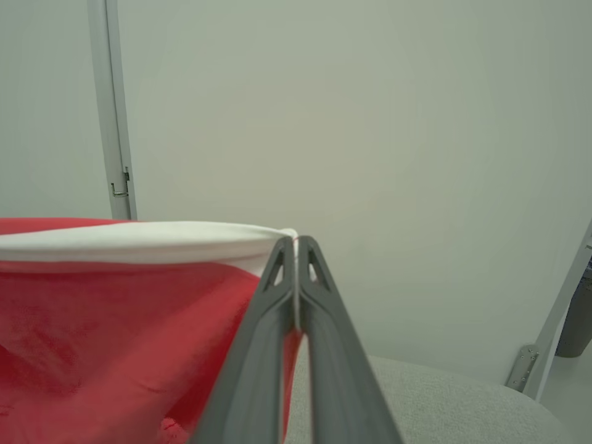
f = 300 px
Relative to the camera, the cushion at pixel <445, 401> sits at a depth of 13 inches.
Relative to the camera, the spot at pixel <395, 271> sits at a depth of 25 inches.
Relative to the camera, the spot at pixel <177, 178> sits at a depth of 26 inches.
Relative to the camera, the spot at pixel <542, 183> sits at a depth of 21 inches.
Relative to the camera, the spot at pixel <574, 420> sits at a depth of 30 inches.
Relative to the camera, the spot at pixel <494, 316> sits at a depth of 25 inches.
